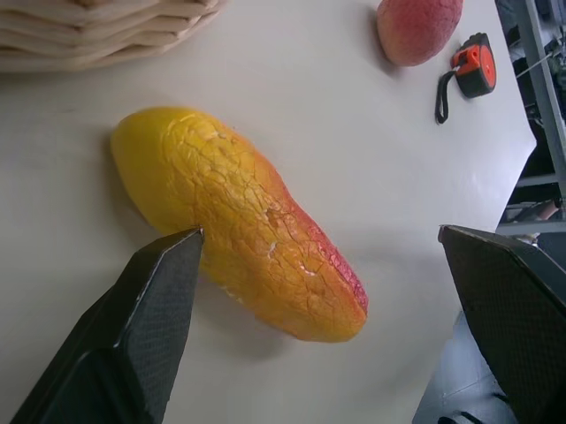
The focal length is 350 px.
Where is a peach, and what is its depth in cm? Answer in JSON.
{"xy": [417, 27], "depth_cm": 25.4}
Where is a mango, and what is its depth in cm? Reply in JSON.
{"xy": [243, 222], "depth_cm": 10.8}
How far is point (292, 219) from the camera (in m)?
0.12
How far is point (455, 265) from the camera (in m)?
0.09
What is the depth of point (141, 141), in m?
0.11
